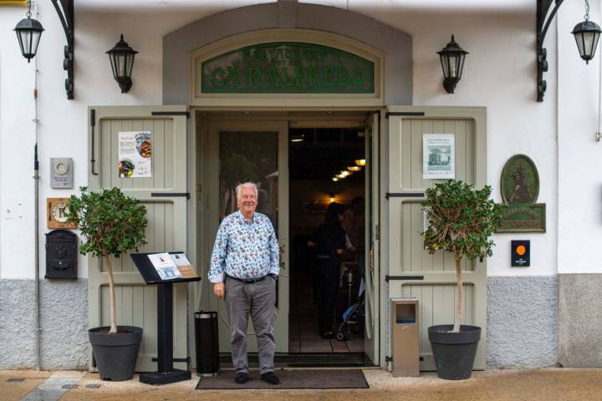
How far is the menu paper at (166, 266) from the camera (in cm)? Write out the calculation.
Edge pixels: (147, 255), (182, 276)
Real span ≈ 36.5 cm
Apparent span = √((182 − 147)² + (276 − 255)²) = 41 px
Focal length ≈ 820 px
Depth = focal length × real span / apparent span = 820 × 36.5 / 41 = 730.0 cm
